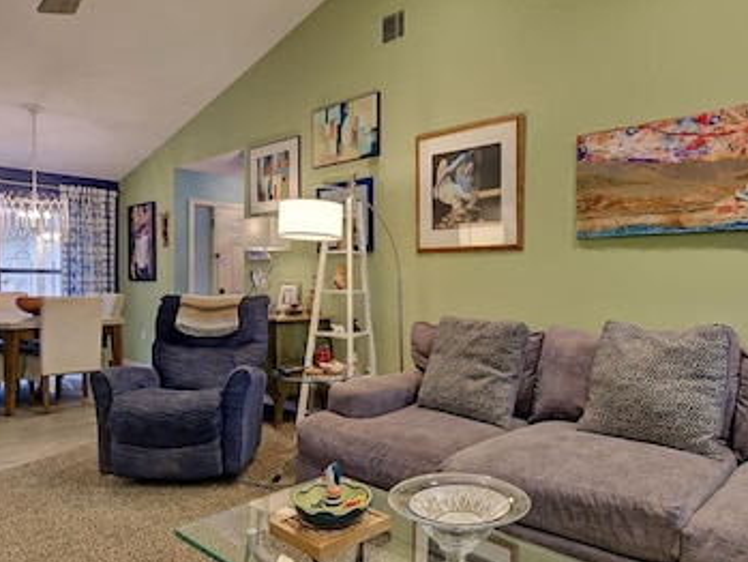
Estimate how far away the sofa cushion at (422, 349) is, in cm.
323.0
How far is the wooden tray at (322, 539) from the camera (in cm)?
157.8
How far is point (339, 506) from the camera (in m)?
1.61
